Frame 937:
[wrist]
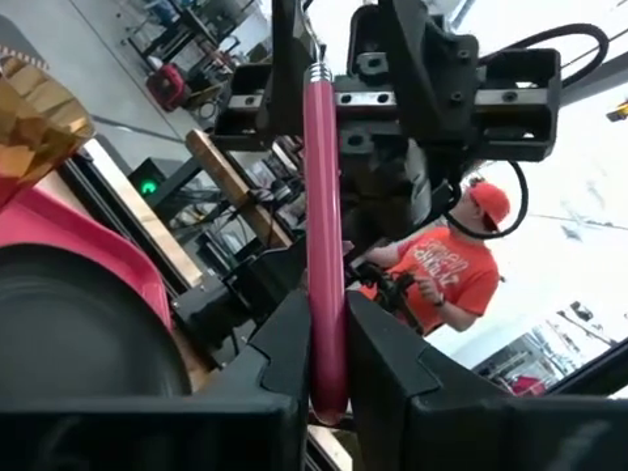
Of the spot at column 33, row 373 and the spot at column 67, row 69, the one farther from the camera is the spot at column 67, row 69.
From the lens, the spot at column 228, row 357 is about 0.617 meters away.
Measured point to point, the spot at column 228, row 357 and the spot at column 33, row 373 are 0.307 meters apart.
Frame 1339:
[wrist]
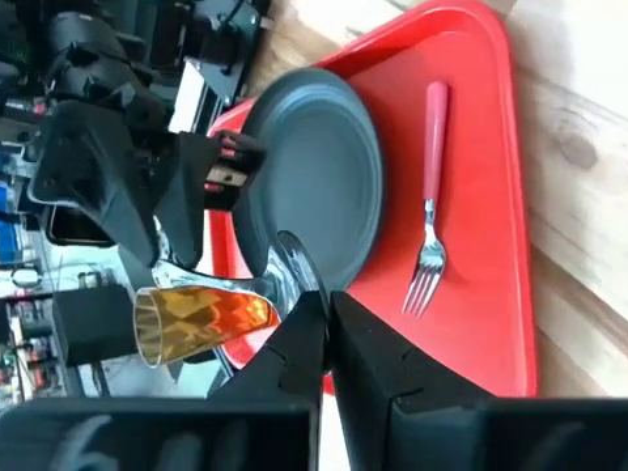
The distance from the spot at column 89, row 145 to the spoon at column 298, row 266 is 0.130 meters.
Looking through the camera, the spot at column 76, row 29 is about 0.255 meters away.
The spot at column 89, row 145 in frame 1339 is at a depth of 0.190 meters.
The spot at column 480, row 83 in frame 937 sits 0.227 meters from the camera.
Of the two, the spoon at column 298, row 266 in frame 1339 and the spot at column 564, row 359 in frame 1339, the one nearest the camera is the spoon at column 298, row 266 in frame 1339.
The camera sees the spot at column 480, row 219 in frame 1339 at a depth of 0.340 meters.
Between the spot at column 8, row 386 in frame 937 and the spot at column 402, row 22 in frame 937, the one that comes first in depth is the spot at column 402, row 22 in frame 937.
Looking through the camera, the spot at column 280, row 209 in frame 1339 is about 0.513 meters away.
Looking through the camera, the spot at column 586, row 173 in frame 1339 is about 0.289 meters away.
